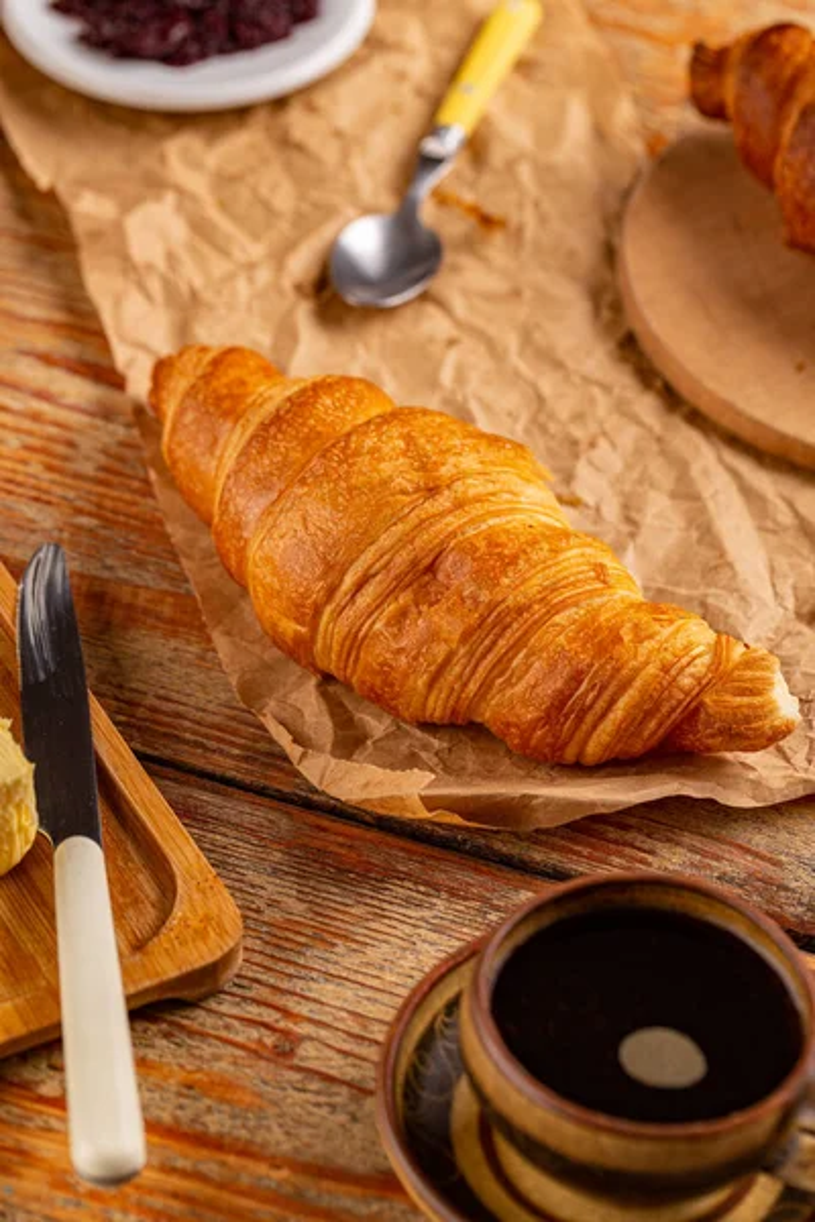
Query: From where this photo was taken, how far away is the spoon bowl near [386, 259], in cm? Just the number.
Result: 75.7
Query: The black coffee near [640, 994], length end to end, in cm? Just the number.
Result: 5.7
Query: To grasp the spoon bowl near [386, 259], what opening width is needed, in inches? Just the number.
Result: 1.1
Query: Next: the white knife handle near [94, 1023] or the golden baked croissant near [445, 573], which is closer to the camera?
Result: white knife handle
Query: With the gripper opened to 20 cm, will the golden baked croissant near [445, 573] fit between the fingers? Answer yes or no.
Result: yes
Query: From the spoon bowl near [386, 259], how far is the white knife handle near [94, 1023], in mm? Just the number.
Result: 349
